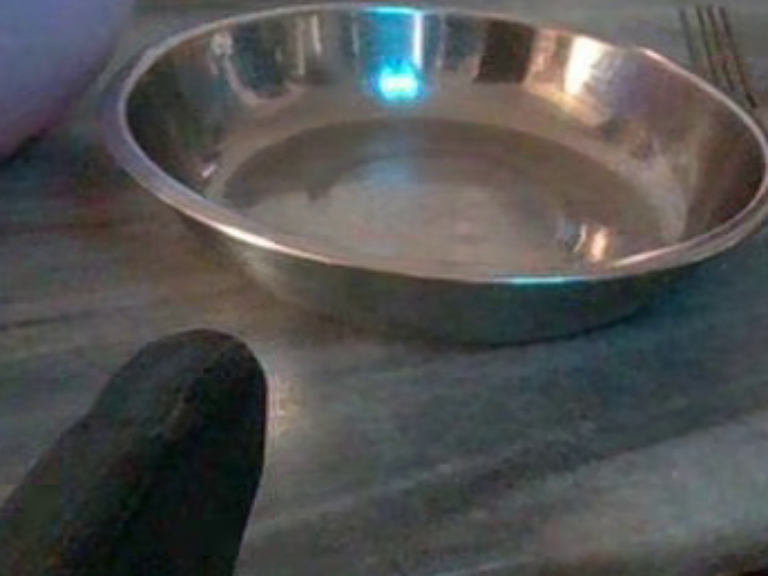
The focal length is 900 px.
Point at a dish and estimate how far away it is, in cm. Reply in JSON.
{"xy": [443, 155], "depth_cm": 24.7}
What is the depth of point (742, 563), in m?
0.161
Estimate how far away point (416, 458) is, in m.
0.159
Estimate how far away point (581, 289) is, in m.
0.161
